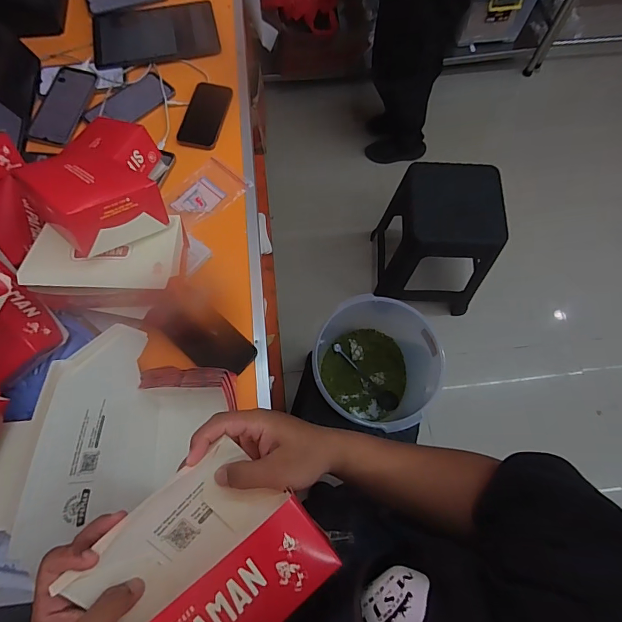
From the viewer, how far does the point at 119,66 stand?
0.81 m

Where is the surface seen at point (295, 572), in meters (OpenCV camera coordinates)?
(-0.011, 0.183, 0.287)

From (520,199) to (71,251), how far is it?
6.780ft

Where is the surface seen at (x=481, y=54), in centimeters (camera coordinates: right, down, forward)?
(75.0, -113.0, 180.0)

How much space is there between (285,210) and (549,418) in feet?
4.72

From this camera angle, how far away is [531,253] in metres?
1.93

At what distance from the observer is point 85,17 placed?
85.7cm

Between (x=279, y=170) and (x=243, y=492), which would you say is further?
(x=279, y=170)

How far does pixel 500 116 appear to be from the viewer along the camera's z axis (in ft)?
6.48

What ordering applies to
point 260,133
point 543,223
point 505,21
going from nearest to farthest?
1. point 260,133
2. point 505,21
3. point 543,223

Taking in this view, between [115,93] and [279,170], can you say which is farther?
[279,170]

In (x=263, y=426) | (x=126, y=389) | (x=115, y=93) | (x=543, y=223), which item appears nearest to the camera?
(x=263, y=426)

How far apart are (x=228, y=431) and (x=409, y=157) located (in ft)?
5.27

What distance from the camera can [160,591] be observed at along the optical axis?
36.7cm

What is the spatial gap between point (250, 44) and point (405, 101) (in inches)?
22.73

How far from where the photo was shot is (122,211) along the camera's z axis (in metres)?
0.48

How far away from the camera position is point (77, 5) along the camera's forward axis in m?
0.86

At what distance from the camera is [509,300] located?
2070mm

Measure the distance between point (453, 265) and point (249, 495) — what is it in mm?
1387

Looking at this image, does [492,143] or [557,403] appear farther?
[492,143]

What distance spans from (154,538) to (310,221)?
5.540 ft

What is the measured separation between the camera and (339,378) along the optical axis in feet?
3.08

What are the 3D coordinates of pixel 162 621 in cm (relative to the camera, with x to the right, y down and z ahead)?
(-9.9, 20.7, 27.2)
